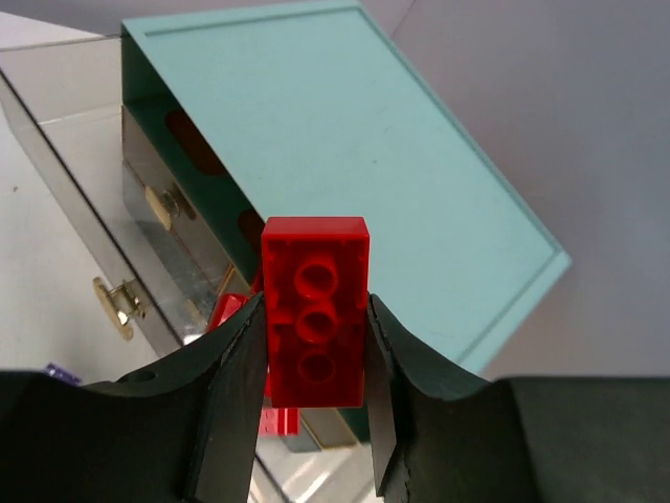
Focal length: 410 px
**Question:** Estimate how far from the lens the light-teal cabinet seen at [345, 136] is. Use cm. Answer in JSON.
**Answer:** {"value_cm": 31.1}

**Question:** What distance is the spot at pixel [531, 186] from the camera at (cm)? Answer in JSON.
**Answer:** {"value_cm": 44.3}

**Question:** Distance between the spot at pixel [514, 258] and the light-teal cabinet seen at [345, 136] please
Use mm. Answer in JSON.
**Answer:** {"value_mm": 167}

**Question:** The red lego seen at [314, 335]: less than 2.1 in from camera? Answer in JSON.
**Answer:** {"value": false}

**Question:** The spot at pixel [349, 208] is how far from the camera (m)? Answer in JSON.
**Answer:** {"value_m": 0.283}

